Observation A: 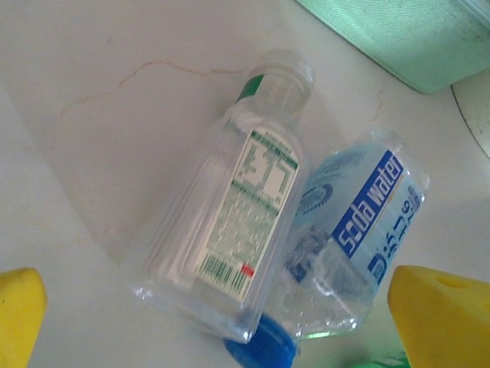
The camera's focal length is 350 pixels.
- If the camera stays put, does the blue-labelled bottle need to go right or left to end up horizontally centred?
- left
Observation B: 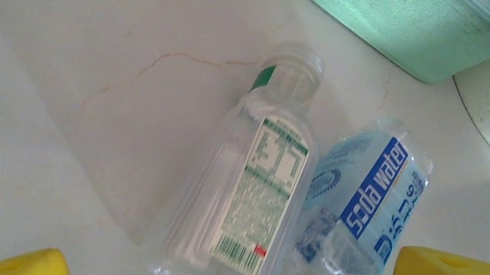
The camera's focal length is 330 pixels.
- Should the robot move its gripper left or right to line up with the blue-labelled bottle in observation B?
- right
